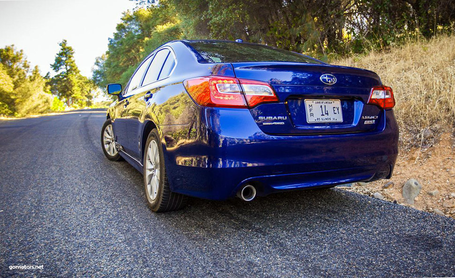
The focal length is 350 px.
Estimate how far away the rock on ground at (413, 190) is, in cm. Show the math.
Edge pixels: (416, 180), (404, 201)
Physical span ≈ 28.3 cm
Span in pixels = sqrt((416 - 404)^2 + (201 - 180)^2) = 24 px
Depth = focal length * physical span / span in pixels = 350 * 28.3 / 24 = 412.7 cm
